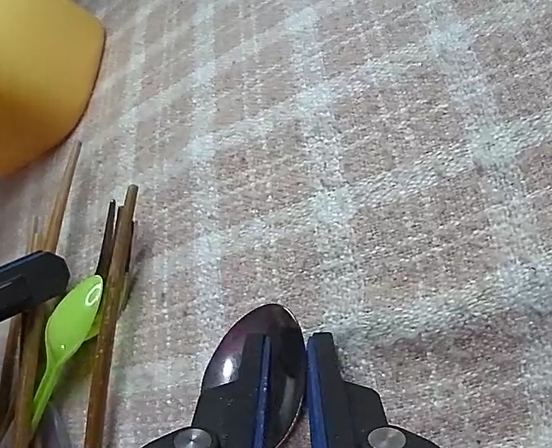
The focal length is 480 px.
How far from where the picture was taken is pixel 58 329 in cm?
17.3

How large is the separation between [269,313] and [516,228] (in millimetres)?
69

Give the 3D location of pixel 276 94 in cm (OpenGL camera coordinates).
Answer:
(0.0, 4.6, -16.7)

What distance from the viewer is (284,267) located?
0.468 ft

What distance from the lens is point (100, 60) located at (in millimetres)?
258

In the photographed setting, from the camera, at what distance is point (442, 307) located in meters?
0.11

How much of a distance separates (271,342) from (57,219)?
13.8cm

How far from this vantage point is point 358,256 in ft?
0.43

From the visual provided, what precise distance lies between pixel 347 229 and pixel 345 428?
0.209 feet

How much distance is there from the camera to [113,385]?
0.17 metres

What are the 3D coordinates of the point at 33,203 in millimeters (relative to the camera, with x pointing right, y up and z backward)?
(-139, 12, -252)

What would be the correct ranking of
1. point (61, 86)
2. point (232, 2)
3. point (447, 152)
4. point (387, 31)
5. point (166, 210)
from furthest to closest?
point (61, 86), point (232, 2), point (166, 210), point (387, 31), point (447, 152)

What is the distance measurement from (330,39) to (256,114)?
0.124 ft

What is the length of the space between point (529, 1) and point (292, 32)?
0.288ft

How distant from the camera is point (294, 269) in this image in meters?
0.14

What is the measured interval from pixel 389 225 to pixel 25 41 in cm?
20.0

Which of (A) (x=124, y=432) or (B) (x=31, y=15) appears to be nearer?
(A) (x=124, y=432)

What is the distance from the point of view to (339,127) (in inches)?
5.79

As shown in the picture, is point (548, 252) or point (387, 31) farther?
point (387, 31)

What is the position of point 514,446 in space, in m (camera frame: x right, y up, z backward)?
(0.054, -0.051, -0.091)

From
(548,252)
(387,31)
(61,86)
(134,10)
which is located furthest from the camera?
(134,10)

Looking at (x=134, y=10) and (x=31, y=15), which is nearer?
(x=31, y=15)

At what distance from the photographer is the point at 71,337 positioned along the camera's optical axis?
17.0cm
